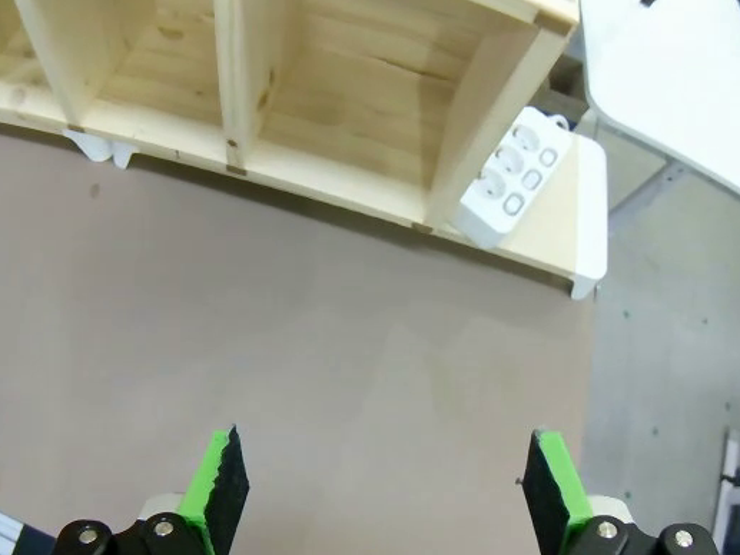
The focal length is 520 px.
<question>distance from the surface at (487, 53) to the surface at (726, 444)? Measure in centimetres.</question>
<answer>188.2 cm</answer>
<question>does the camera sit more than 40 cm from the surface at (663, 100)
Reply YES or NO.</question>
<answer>YES</answer>
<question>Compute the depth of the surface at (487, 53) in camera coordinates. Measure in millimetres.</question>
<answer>413 mm</answer>
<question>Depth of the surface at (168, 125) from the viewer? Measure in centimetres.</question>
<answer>48.3 cm</answer>
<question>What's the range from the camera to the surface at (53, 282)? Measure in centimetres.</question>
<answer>47.3 cm</answer>
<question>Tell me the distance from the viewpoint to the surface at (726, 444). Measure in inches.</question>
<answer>61.4 in</answer>
